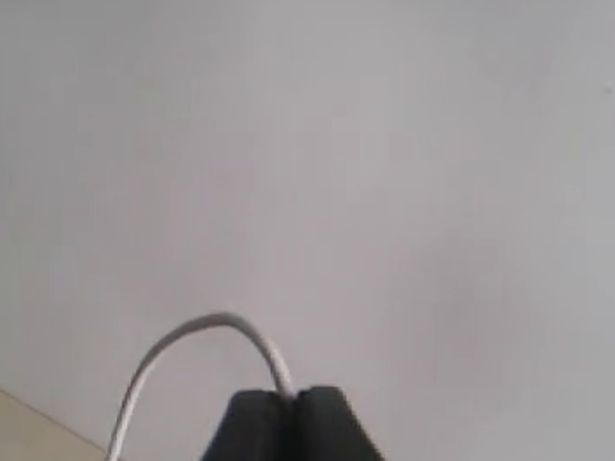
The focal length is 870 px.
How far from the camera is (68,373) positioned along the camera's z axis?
904 millimetres

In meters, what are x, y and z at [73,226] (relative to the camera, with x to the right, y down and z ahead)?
(-0.221, -0.003, 0.814)

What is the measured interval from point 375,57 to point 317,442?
534 millimetres

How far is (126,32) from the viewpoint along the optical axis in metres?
0.70

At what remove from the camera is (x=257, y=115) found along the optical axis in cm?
67.4

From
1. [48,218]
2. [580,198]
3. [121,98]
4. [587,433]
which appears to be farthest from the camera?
[48,218]

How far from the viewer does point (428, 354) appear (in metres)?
0.69

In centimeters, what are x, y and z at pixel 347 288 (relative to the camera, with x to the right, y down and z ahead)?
(3.2, 4.7, 70.1)

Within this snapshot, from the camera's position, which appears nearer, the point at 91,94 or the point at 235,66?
the point at 235,66

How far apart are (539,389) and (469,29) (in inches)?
10.76

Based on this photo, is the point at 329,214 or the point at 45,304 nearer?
the point at 329,214

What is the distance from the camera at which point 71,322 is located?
0.87 meters

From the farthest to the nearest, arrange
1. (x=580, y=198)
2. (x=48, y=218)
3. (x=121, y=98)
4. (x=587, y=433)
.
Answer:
(x=48, y=218)
(x=121, y=98)
(x=587, y=433)
(x=580, y=198)

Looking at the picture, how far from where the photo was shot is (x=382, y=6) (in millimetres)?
596

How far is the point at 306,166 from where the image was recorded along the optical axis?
26.51 inches

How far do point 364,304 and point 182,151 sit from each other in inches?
7.73

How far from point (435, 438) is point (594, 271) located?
0.665 feet

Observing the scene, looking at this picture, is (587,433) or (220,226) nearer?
(587,433)

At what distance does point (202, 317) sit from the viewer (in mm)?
781

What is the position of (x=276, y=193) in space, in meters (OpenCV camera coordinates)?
(-0.025, -0.030, 0.695)

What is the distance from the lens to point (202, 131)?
27.69 inches

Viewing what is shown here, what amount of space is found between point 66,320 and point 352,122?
398 mm
